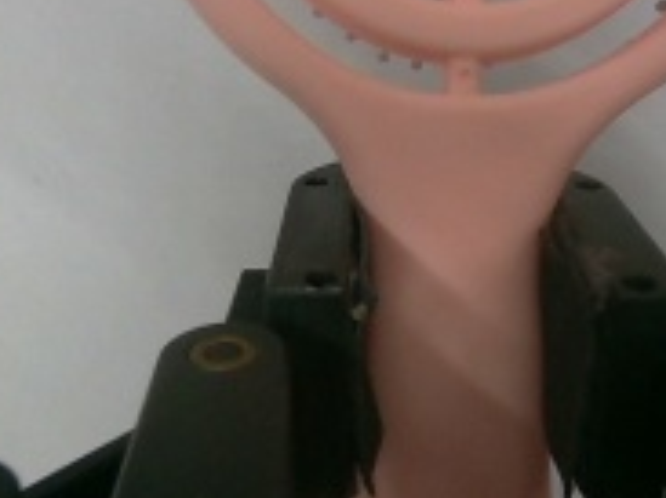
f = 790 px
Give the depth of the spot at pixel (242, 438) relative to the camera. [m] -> approx. 0.062 m
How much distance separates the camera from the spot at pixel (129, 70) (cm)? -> approx. 15.5 cm
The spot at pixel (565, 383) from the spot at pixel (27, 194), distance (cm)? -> approx. 11.2 cm
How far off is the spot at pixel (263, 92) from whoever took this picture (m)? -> approx. 0.154 m
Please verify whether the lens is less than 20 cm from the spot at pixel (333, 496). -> yes
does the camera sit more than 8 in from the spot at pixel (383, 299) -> no
